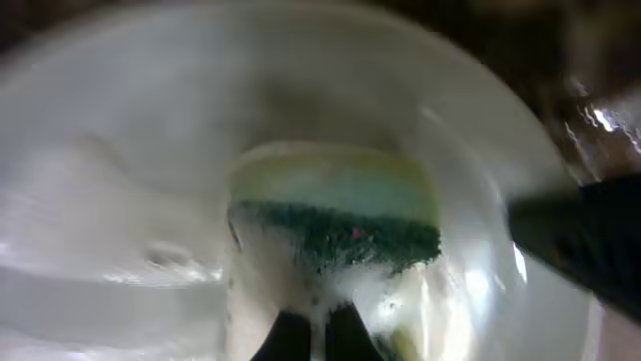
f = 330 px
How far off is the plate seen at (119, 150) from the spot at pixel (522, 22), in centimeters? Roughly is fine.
about 12cm

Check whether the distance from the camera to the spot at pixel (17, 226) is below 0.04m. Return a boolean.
false

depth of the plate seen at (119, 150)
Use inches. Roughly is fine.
about 3in

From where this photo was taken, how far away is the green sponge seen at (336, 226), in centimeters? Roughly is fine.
about 9cm

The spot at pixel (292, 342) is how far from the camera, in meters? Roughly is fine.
about 0.06m

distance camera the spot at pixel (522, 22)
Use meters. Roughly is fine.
about 0.10m

